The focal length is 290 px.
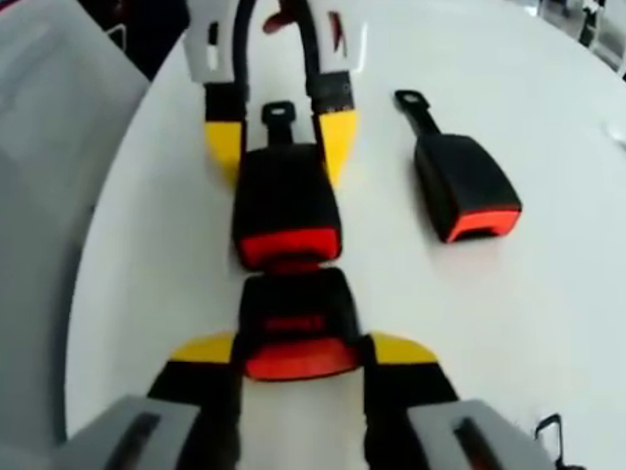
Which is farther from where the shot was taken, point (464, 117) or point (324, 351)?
point (464, 117)

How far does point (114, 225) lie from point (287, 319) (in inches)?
5.74

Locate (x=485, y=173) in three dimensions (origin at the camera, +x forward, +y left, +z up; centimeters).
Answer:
(14.4, -9.9, 3.2)

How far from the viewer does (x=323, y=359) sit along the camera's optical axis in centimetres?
10.7

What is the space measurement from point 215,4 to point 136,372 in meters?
0.196

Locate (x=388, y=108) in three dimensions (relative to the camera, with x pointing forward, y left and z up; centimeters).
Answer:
(22.4, -6.5, 10.4)

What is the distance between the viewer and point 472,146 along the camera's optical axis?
0.159 m

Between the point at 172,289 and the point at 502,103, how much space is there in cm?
33.4

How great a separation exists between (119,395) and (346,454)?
116 millimetres

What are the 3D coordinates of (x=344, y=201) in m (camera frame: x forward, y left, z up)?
(0.173, -0.019, 0.020)

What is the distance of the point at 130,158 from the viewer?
8.14 inches

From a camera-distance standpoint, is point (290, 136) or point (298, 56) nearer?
point (290, 136)

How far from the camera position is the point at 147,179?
19.2 centimetres

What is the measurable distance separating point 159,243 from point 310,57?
0.457 feet

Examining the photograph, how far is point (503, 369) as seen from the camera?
4.53 inches

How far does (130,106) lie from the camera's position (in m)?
0.263

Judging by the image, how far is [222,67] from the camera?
13.0cm

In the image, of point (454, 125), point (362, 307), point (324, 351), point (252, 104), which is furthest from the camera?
point (252, 104)

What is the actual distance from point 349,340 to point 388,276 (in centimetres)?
4.9

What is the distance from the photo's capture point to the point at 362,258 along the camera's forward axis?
0.153 metres

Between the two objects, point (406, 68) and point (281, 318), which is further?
point (406, 68)

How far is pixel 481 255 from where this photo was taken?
15.0 centimetres

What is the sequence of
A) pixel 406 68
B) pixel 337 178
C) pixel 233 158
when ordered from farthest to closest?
1. pixel 406 68
2. pixel 337 178
3. pixel 233 158
